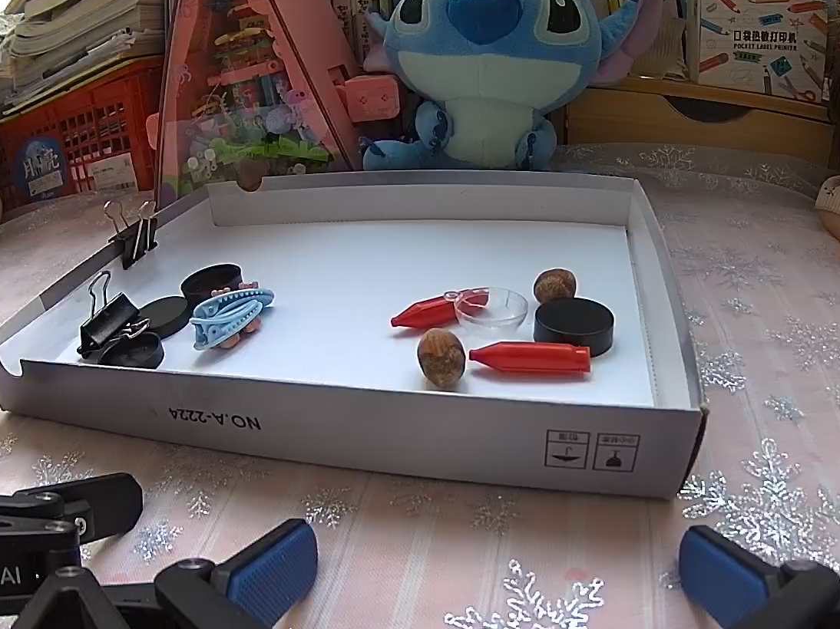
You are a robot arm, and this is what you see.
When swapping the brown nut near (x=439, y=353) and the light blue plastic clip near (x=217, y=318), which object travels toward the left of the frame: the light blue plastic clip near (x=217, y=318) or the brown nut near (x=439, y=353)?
the brown nut
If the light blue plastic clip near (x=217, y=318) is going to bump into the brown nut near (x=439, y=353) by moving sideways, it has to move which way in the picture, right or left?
right
